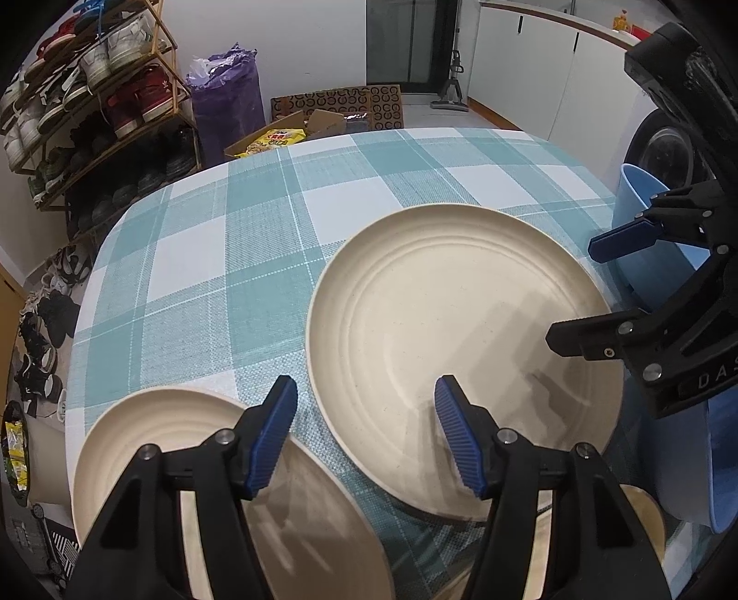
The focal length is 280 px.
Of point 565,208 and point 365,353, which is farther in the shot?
point 565,208

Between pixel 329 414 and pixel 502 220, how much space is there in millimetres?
174

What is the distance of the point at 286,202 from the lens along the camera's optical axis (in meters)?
0.230

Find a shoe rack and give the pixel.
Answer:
[92,116]

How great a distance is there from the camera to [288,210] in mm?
224

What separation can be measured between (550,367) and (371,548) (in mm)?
142

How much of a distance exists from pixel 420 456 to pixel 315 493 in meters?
0.053

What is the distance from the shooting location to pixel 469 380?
147mm

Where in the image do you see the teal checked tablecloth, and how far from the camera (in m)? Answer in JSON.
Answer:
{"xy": [258, 259], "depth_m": 0.195}

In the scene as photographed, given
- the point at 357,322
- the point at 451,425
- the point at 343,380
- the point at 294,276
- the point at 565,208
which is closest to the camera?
the point at 451,425

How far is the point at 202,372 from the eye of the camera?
14.8 centimetres

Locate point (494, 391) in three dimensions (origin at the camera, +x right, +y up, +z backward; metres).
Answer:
(0.072, -0.048, -0.143)

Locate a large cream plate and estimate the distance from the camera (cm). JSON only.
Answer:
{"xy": [452, 333], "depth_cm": 16.1}

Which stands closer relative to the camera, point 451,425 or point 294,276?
point 451,425

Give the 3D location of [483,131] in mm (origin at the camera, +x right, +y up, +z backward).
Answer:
(170, 255, -332)

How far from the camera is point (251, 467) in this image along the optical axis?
0.200ft

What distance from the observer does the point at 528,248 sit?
0.601ft

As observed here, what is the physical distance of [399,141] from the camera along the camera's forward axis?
0.295m

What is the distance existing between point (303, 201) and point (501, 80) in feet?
5.782

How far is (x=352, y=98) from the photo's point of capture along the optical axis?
822 millimetres
